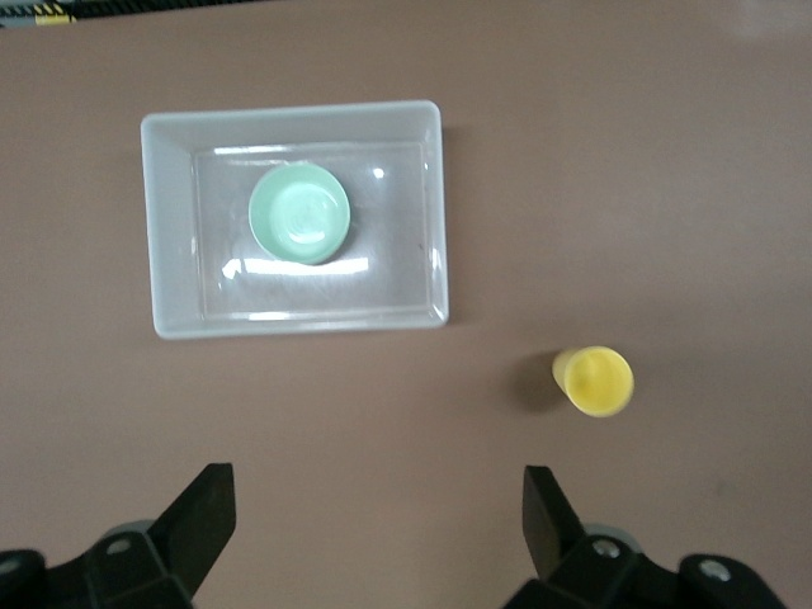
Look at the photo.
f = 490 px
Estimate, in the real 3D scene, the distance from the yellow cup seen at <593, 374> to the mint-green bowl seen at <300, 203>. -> 43.1 cm.
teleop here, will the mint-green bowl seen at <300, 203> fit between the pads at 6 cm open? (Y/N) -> N.
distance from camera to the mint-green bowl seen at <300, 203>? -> 62.4 cm.
